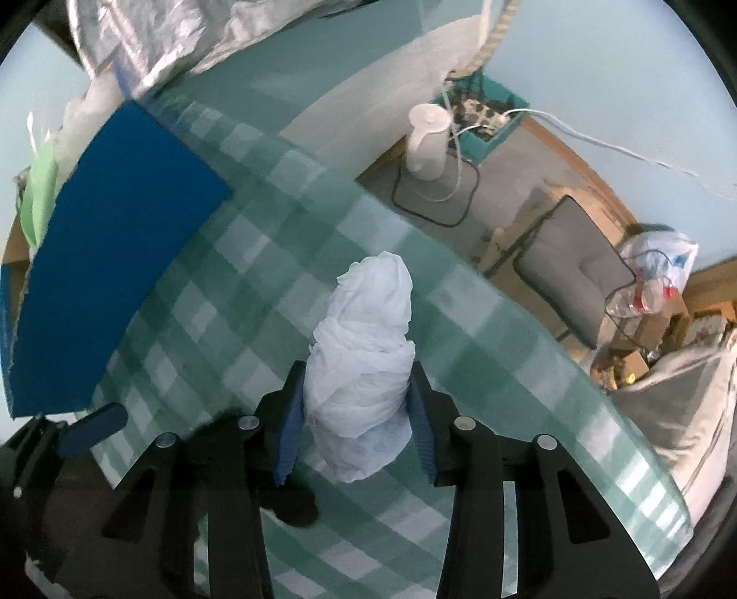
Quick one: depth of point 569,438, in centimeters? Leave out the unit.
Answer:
12.1
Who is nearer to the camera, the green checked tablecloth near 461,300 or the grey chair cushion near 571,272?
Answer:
green checked tablecloth
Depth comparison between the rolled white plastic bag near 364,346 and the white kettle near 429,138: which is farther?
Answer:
white kettle
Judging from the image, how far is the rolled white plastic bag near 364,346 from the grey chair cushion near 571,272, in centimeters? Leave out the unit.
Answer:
67.4
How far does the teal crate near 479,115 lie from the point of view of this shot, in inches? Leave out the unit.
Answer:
31.5
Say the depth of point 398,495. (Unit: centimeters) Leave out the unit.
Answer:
13.6
